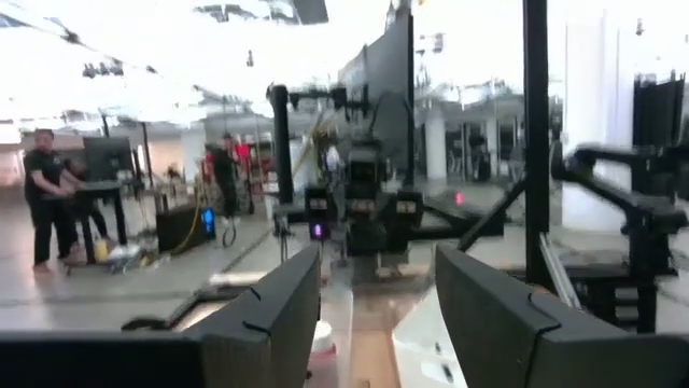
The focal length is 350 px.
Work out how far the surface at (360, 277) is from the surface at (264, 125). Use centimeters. 459.1
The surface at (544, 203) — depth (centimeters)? 70.8
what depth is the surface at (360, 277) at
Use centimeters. 75.2
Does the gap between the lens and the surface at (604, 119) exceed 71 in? Yes.
